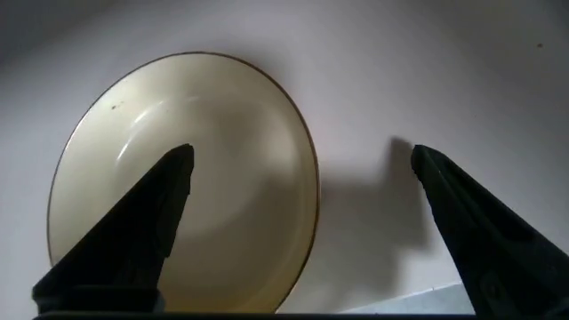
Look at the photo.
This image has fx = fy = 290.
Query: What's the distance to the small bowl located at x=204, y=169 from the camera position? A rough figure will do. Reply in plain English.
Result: The small bowl located at x=204, y=169 sits 0.18 m from the camera.
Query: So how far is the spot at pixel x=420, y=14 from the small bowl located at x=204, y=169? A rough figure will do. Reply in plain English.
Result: The small bowl located at x=204, y=169 lies at a distance from the spot at pixel x=420, y=14 of about 0.16 m.
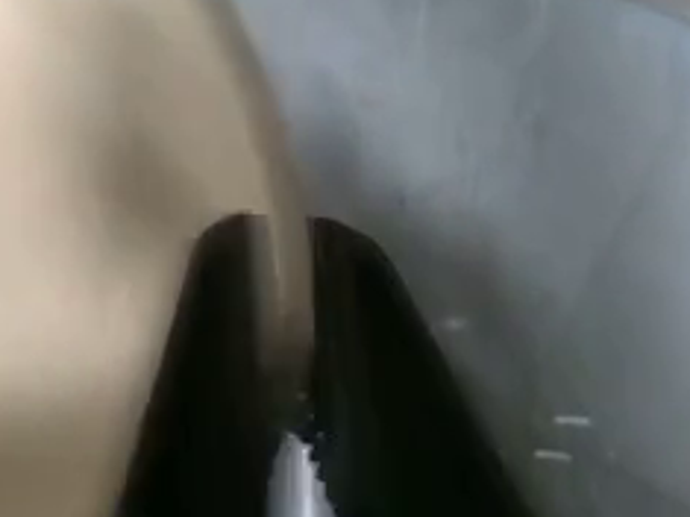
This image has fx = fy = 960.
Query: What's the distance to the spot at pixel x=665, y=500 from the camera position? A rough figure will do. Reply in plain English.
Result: The spot at pixel x=665, y=500 sits 0.64 m from the camera.
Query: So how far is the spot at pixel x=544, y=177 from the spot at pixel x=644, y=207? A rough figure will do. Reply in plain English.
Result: The spot at pixel x=644, y=207 lies at a distance from the spot at pixel x=544, y=177 of about 0.06 m.
